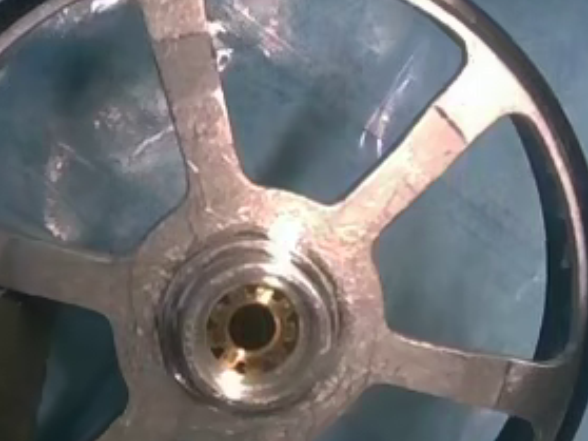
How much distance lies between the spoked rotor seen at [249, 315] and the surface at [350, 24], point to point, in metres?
about 0.060 m
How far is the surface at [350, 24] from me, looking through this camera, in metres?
about 0.132 m
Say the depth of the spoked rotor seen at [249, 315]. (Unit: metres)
about 0.091 m
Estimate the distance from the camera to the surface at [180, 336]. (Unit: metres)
about 0.089 m
